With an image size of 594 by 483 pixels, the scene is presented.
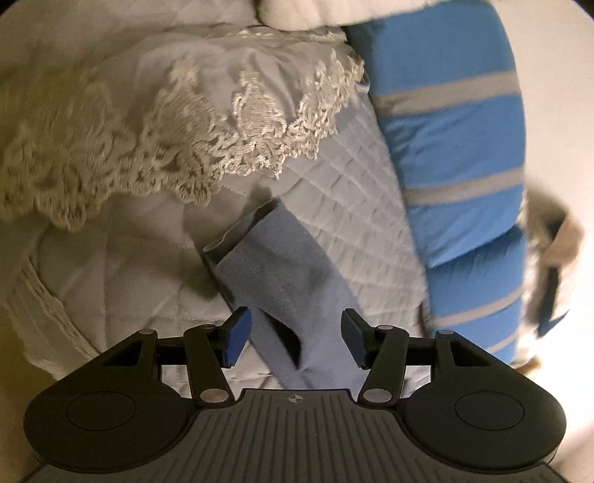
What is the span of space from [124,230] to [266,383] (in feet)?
0.507

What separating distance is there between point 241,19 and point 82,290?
300 mm

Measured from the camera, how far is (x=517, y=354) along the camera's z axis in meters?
0.863

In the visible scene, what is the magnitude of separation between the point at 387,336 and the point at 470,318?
77.6cm

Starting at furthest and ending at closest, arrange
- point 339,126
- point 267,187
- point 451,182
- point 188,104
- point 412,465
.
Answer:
point 451,182 > point 339,126 > point 267,187 > point 188,104 > point 412,465

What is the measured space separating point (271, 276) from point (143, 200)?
0.327 ft

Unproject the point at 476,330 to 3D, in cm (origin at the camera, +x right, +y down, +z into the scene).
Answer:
(56.2, 24.5, 69.9)

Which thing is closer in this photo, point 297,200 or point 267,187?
point 267,187

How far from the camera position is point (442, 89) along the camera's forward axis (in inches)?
14.64

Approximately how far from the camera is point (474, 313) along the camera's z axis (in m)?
0.668

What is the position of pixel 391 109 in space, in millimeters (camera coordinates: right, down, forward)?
(177, -258, 437)

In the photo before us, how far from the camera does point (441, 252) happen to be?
0.592 metres

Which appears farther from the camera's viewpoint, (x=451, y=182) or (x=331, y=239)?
(x=451, y=182)

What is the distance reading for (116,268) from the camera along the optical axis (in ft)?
0.422

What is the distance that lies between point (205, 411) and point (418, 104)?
51.8cm

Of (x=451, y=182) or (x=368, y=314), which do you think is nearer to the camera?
(x=368, y=314)

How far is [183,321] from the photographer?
6.20 inches

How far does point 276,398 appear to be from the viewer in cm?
5.9

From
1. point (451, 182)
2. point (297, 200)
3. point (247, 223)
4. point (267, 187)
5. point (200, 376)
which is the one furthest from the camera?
point (451, 182)

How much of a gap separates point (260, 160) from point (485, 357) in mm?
193

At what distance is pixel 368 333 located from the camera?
106mm

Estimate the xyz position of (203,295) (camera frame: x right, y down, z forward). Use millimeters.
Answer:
(-57, 28, 166)

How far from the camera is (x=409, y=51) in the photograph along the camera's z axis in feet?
1.118
